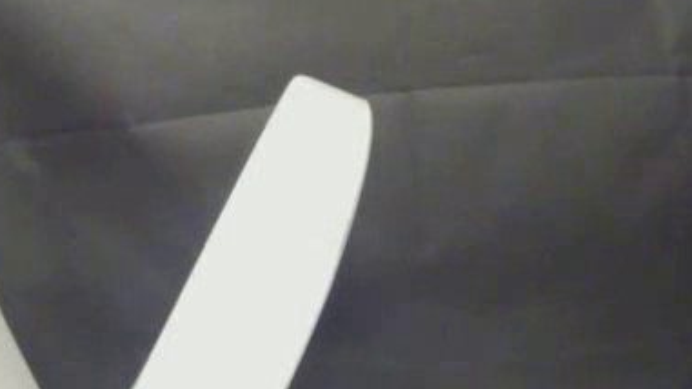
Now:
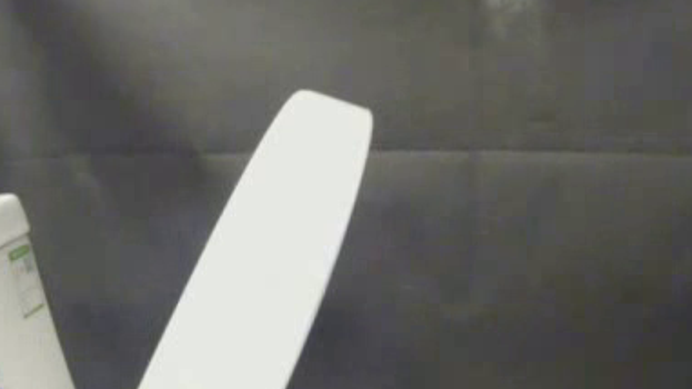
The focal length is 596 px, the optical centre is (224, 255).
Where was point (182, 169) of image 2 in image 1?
[116, 143]
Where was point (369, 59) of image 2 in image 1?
[290, 11]
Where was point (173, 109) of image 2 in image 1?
[100, 85]
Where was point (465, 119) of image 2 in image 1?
[394, 62]
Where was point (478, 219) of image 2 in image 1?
[421, 161]
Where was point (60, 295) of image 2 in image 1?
[7, 281]
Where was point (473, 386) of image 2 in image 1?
[441, 332]
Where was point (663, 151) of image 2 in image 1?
[606, 76]
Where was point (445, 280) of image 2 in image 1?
[396, 227]
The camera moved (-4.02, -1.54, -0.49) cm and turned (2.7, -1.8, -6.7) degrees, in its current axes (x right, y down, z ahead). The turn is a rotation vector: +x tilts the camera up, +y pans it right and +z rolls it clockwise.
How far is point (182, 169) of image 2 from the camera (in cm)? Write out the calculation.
Match in image 1: (116, 143)
Lens distortion: too large to triangulate
Estimated depth ≈ 73.6 cm
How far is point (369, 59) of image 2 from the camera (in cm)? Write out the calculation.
Match in image 1: (290, 11)
Lens distortion: too large to triangulate
Estimated depth ≈ 64.2 cm
